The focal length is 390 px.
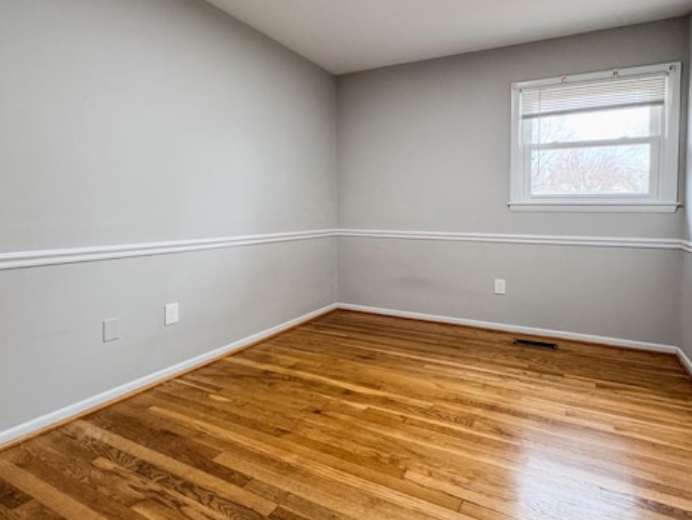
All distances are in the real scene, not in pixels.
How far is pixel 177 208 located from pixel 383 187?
191 centimetres

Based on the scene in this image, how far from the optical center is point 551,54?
2.82 m

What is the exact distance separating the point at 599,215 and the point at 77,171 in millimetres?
3289

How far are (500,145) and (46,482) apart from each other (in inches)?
131

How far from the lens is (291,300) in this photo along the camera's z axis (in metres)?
3.40

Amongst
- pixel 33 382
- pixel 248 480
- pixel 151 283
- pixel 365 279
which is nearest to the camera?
pixel 248 480

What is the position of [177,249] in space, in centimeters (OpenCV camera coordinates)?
(-101, -7, 241)

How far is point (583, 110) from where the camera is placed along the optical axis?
2.77 metres

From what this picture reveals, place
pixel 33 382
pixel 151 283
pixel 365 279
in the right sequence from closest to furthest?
pixel 33 382
pixel 151 283
pixel 365 279

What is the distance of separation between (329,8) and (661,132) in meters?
2.43

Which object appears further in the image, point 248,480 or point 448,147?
point 448,147

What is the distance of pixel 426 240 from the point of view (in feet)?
11.5

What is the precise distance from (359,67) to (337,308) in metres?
2.34

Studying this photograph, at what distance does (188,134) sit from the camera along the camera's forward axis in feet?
7.90

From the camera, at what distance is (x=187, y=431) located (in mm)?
1834

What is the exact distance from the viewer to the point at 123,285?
216cm

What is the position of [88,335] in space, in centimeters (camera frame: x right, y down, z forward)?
(-127, 37, 202)

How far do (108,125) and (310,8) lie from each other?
1.46 metres

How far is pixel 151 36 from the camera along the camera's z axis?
2.16m

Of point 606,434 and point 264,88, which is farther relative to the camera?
point 264,88

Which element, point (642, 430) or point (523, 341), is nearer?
point (642, 430)

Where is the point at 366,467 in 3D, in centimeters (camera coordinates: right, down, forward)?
(9, 80, 155)

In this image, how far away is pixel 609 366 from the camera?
2459mm
